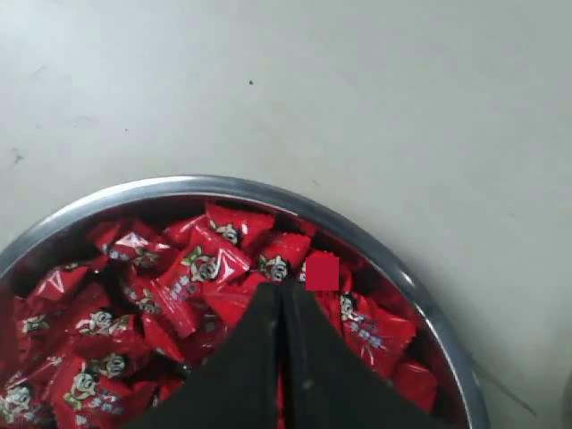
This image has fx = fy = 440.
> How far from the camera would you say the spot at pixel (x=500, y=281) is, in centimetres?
19.8 cm.
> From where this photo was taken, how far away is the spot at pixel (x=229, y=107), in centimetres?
Close to 21.2 cm.
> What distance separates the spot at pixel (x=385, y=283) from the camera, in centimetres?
17.6 cm, roughly.
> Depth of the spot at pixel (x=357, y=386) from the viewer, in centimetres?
The depth is 7.0 cm.
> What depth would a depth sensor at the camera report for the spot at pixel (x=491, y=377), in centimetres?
Close to 19.9 cm.
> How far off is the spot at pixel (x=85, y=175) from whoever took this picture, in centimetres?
The camera is 21.9 cm from the spot at pixel (x=85, y=175).
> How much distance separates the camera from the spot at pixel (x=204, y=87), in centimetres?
Its depth is about 21.4 cm.
